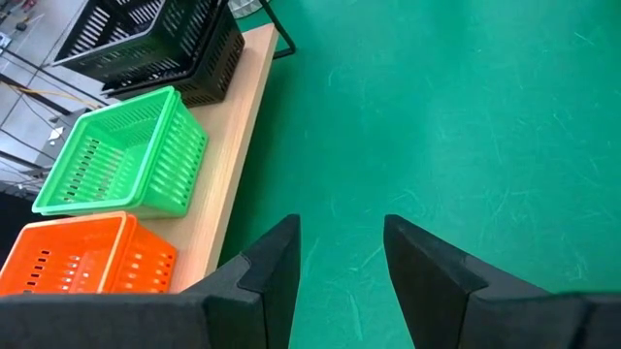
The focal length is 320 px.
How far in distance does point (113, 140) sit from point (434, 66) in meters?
0.356

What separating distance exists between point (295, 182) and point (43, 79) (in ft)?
13.481

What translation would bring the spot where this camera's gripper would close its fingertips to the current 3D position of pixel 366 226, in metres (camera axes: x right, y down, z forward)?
(0.033, 0.021, 0.147)

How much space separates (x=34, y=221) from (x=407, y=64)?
2346mm

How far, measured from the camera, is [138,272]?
0.233 meters

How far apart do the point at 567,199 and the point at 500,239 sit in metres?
0.049

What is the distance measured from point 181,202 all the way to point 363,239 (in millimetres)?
167

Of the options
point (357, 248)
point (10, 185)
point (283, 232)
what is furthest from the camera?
point (10, 185)

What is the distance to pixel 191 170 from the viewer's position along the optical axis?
300 millimetres

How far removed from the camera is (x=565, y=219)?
198mm

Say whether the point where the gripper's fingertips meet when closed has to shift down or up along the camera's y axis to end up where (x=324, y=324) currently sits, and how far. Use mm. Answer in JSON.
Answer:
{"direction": "down", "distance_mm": 92}

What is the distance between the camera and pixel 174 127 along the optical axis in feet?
0.919

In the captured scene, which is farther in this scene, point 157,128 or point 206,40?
point 206,40

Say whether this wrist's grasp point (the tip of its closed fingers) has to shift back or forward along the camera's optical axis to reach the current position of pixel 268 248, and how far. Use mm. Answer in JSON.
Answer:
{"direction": "back", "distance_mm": 32}

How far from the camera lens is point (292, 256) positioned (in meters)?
0.087

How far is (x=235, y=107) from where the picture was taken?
331 mm

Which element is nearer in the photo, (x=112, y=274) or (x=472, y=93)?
(x=112, y=274)

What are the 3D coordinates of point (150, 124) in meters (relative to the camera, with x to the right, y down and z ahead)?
(-0.169, -0.055, 0.326)

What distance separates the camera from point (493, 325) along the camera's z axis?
0.166 ft

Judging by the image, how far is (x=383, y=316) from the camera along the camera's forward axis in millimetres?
221

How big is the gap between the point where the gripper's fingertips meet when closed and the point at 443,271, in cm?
4.7

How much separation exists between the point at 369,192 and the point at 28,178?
3110 mm

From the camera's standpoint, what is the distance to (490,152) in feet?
0.780

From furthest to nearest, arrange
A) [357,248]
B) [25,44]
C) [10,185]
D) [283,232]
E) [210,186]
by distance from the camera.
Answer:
[25,44]
[10,185]
[210,186]
[357,248]
[283,232]

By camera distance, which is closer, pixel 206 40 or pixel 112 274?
pixel 112 274

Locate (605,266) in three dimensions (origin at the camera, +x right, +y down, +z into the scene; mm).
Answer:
(169, 51, 180)

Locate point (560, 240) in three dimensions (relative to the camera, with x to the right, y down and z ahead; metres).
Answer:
(0.154, 0.040, 0.194)
